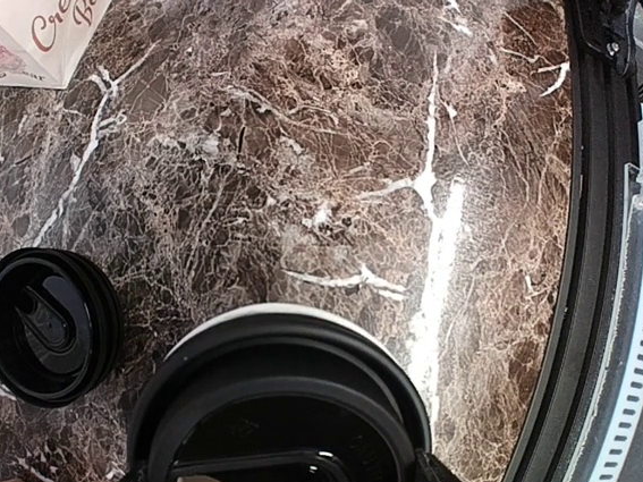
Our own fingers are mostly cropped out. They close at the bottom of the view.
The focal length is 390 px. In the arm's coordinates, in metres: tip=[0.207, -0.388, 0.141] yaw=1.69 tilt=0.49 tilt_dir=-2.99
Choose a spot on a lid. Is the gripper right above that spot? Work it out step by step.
Lid: at (276, 420)
Where the gripper would land: (288, 480)
Error right in the picture ~ -0.003 m
Error up in the picture ~ 0.019 m
Picture right, in the arm's axes = (cos(yaw), sin(yaw)) = (cos(1.69), sin(1.69)) = (-0.119, 0.993)
Picture up, in the arm's axes = (-sin(yaw), cos(yaw)) = (-0.993, -0.119)
Move = error right * picture right + error up * picture up = -0.003 * (-0.119, 0.993) + 0.019 * (-0.993, -0.119) = (-0.019, -0.005) m
New position = tip + move = (0.207, -0.388) + (-0.019, -0.005) = (0.188, -0.393) m
Distance to move = sqrt((-0.019)**2 + (-0.005)**2) = 0.01965 m
Lined up (within 0.02 m)? 0.01965 < 0.02, so yes
